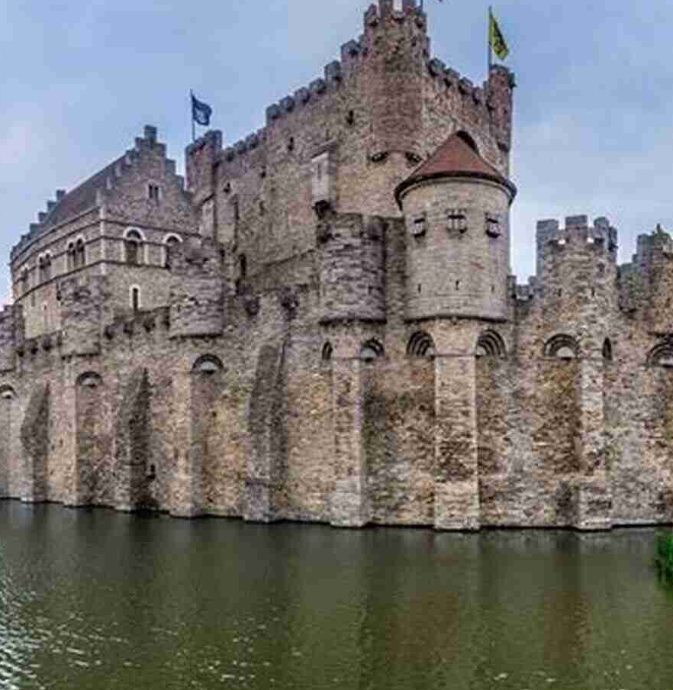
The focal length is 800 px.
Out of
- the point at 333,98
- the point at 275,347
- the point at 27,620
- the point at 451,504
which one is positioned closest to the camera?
the point at 27,620

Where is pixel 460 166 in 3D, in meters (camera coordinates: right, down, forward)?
(3.50, -5.05, 22.25)

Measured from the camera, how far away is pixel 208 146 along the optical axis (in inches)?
1603

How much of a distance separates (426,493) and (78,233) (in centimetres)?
2716

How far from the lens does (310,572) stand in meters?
16.0

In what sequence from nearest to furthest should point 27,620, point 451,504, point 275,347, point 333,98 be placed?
point 27,620 → point 451,504 → point 275,347 → point 333,98

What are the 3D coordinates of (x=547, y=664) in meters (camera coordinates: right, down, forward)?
(2.62, 3.96, 9.84)

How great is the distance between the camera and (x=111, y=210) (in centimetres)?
4050

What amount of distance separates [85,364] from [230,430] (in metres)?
8.50

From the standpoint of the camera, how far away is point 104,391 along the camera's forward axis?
1252 inches

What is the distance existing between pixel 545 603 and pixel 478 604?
108 cm

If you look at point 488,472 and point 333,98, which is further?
point 333,98

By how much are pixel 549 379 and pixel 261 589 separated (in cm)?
1147

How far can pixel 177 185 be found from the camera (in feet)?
140

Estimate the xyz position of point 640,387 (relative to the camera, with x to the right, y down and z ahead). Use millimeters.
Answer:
(8967, 1247, 23112)

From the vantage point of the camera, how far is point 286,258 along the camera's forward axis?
32726mm

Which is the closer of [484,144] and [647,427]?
[647,427]

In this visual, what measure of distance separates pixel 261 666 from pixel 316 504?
1432 cm

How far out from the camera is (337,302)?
76.5 feet

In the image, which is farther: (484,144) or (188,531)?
(484,144)

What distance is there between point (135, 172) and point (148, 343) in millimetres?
15127

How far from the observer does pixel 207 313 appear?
27.2 m

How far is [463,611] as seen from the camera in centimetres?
1249
